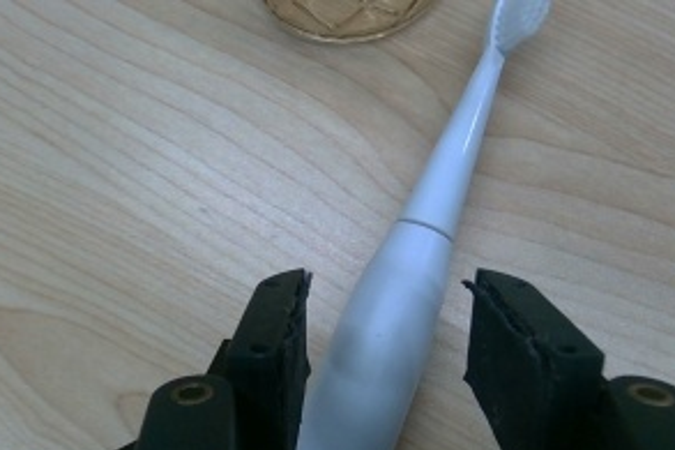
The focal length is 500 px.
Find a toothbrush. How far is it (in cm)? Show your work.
Pixel: (360, 400)
Edges: (368, 263), (443, 294)
Size in pixels = √((443 − 368)² + (294 − 263)²) = 81 px
Actual size ≈ 2.0 cm
Depth = focal length × actual size ÷ size in pixels = 500 × 2.0 ÷ 81 = 12.3 cm
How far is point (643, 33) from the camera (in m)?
0.151
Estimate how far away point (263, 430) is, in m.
0.073
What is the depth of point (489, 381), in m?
0.088
